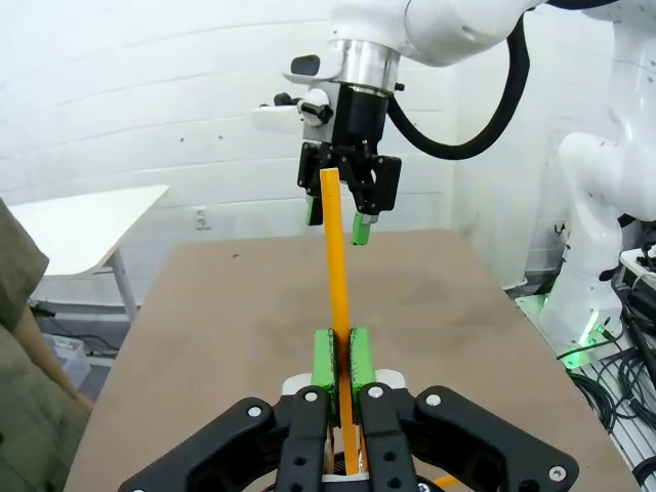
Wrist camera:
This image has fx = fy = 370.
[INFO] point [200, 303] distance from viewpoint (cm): 56
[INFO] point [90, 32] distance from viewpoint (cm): 123
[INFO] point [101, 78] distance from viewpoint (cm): 135
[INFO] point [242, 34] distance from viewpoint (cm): 133
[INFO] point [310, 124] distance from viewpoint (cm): 37
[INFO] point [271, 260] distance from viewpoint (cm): 68
